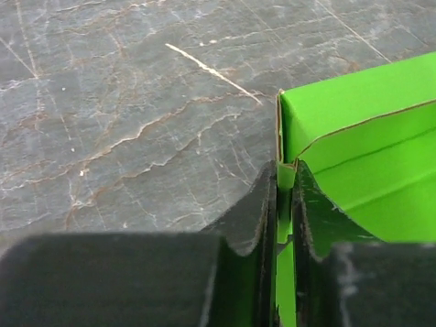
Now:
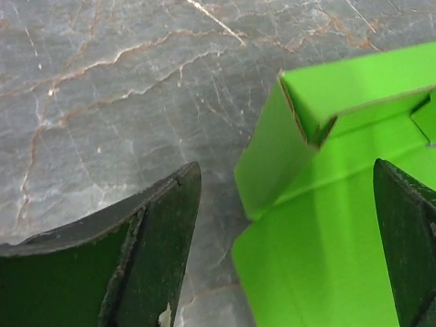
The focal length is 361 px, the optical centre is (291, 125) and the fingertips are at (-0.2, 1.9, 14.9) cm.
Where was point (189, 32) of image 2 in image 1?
[205, 99]
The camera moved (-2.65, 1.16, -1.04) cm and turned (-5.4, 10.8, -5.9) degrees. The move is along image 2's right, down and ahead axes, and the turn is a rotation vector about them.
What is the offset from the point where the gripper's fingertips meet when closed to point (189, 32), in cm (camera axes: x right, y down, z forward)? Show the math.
Same point in image 1: (205, 99)
Lens distortion: small
Corrected for the turn = (205, 99) rotated by (5.4, -10.8, 5.9) degrees = (132, 48)
Parallax in x = 132 - 189 = -57 px
Pixels from centre = 132 - 291 = -159 px
Depth = (focal length * move right - pixels from centre * move ahead) / parallax = (361 * (-2.65) - (-159) * (-1.04)) / (-57) = (-956.65 - 165.36) / (-57) = -1122.01 / (-57) = 19.7 cm
Right of the camera = (x - centre x) * depth / focal length = (189 - 291) * 19.7 / 361 = -5.6 cm
Down from the camera = (y - centre y) * depth / focal length = (32 - 125) * 19.7 / 361 = -5.1 cm
Offset = (right, down, depth) - fingertips = (-5.6, -5.1, 19.7) - (-0.2, 1.9, 14.9) = (-5.4, -7.0, 4.8) cm
Would closing now pinch that exact spot? no
